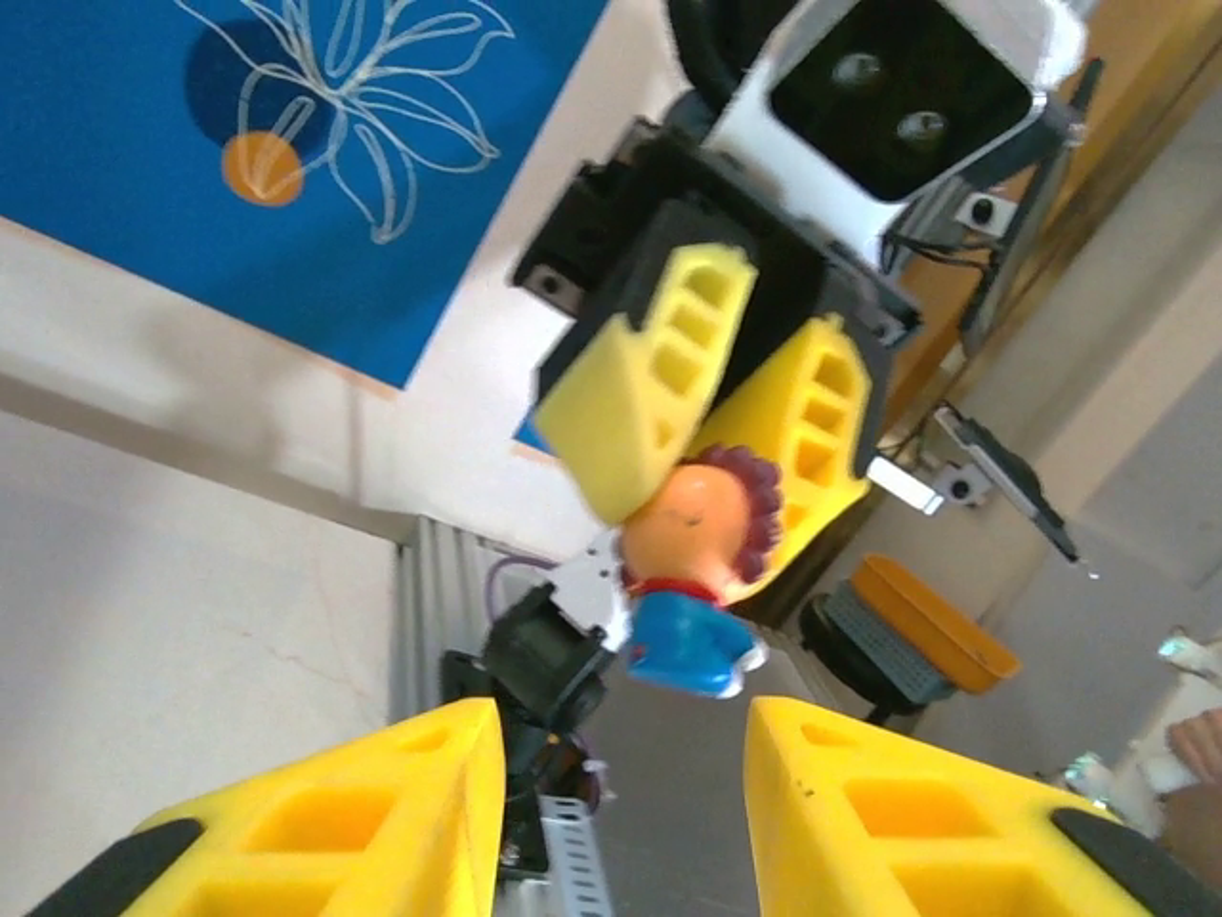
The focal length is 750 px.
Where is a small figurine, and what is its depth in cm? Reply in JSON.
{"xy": [701, 539], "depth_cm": 13.5}
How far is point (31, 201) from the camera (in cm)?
59.7
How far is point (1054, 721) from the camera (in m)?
2.228
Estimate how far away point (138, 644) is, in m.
0.490
